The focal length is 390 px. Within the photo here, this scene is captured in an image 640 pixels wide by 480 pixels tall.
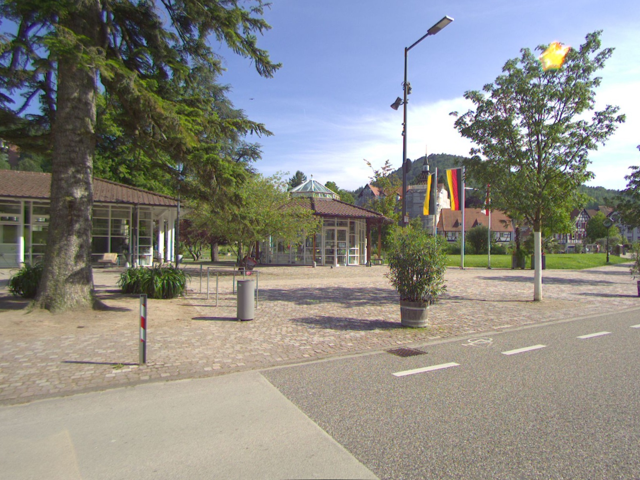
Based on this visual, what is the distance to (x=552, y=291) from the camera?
13.1 m

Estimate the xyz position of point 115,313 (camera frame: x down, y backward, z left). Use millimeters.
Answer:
(1414, -7947, 4061)

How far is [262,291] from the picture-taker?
11.8m

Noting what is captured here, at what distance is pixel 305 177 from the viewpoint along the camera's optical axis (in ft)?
101

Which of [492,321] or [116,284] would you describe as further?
[116,284]

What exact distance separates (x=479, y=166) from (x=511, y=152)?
2.84 ft

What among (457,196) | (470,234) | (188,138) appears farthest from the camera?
(470,234)

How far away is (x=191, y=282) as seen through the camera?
547 inches

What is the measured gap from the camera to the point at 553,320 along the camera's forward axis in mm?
8192

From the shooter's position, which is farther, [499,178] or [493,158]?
[493,158]

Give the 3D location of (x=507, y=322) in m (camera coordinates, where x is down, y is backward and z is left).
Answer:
(1.64, -8.04, -3.89)

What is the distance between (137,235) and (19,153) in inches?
533

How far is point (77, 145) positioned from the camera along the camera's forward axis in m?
8.58

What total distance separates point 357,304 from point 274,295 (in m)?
2.55

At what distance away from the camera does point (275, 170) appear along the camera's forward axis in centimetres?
1746

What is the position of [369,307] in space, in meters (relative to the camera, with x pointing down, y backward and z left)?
(1.60, -9.68, -1.23)

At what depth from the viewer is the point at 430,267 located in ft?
24.6

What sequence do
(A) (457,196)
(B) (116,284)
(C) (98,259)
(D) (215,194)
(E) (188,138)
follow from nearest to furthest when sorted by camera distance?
(E) (188,138) < (D) (215,194) < (B) (116,284) < (C) (98,259) < (A) (457,196)

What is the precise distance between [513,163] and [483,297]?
4347 mm

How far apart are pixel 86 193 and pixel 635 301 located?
1487cm

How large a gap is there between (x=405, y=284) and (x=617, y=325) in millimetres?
4299

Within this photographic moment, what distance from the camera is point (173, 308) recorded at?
28.9ft

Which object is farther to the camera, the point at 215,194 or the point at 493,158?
the point at 493,158
